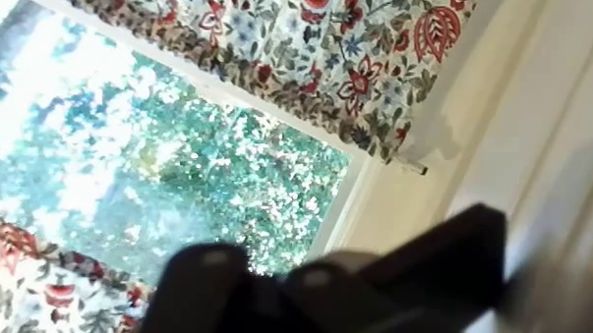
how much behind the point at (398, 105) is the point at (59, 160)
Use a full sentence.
The point at (59, 160) is more remote from the camera than the point at (398, 105) by 16.7 cm.
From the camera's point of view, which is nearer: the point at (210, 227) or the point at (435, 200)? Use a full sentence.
Looking at the point at (210, 227) and the point at (435, 200), what sits nearer the lens is the point at (435, 200).
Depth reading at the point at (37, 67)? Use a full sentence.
From where the picture was taken, the point at (37, 67) is about 94.2 cm away.
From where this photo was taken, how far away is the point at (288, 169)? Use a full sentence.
The camera is separated from the point at (288, 169) by 84.5 cm.
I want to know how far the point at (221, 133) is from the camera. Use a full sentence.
The point at (221, 133) lies at roughly 86.9 cm from the camera.
